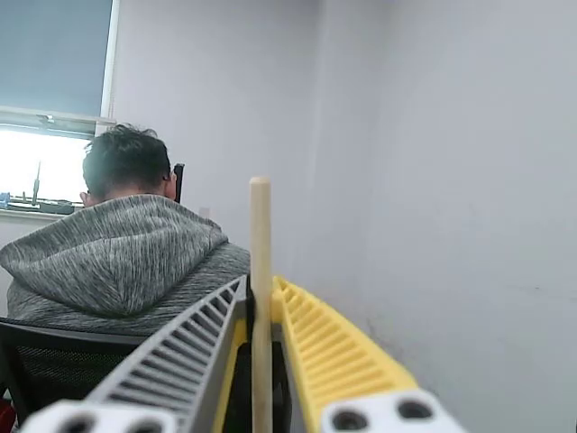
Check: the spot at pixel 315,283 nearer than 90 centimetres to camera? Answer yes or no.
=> No.
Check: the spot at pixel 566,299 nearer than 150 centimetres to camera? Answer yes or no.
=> Yes.
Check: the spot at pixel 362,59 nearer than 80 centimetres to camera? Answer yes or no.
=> No.
